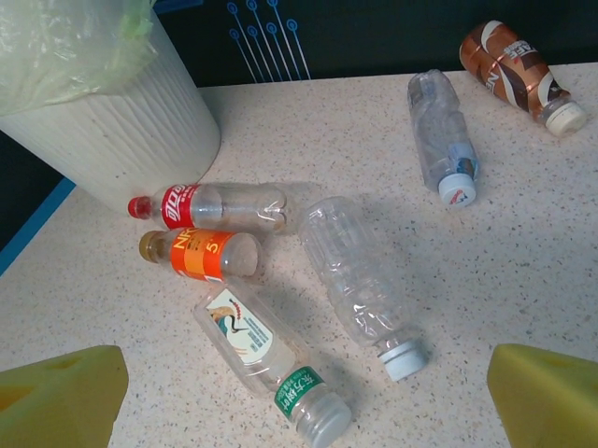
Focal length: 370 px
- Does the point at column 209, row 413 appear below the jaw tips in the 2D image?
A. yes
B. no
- A
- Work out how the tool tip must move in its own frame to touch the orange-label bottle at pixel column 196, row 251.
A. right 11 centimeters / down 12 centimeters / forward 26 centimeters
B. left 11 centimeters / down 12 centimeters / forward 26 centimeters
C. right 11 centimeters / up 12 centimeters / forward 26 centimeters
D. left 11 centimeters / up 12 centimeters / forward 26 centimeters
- B
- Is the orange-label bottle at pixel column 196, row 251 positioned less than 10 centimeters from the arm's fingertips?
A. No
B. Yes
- A
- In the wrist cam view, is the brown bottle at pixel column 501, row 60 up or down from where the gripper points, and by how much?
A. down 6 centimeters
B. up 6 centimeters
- B
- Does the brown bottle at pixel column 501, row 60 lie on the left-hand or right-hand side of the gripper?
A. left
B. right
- B
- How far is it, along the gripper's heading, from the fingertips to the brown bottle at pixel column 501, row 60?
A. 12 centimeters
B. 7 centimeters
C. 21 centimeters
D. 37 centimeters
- D
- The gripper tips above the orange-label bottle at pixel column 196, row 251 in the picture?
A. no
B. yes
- A
